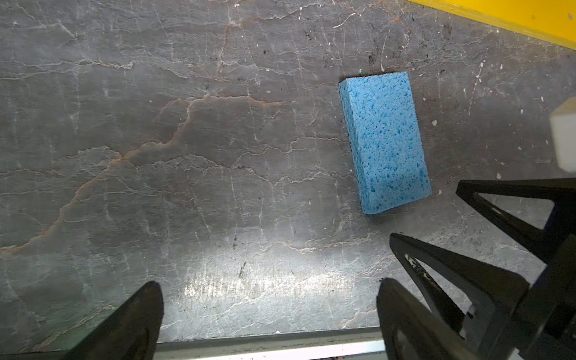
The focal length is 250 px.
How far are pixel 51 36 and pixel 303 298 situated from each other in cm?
27.0

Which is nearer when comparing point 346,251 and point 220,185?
point 220,185

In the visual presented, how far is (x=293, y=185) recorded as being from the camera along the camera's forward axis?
22.0 centimetres

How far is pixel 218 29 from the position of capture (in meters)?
0.198

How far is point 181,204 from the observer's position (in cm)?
18.7

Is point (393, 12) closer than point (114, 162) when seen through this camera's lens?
No

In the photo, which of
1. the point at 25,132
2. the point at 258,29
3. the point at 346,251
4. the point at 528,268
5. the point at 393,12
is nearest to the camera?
the point at 25,132

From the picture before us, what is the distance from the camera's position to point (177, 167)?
186mm

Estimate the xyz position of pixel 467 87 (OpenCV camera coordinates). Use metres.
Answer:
(0.214, -0.105, 0.303)

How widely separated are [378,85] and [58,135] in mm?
264

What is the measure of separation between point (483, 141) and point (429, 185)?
0.387 feet

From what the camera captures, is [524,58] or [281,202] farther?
[524,58]

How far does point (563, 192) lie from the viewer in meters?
0.187

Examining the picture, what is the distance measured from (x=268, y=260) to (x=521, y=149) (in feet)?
1.154

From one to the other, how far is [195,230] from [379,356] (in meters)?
0.204

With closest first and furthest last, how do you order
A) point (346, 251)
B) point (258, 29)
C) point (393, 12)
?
point (258, 29), point (346, 251), point (393, 12)

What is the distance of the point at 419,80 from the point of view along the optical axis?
27.7 cm

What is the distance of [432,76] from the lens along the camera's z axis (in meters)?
0.284

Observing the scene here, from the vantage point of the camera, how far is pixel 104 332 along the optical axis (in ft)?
0.224

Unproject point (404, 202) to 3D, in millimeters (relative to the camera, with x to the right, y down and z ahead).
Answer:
(110, 19, 246)

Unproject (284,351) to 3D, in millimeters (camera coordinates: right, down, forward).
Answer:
(-4, 130, 213)

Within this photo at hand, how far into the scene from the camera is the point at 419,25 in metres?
0.280

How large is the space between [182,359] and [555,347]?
0.217 meters
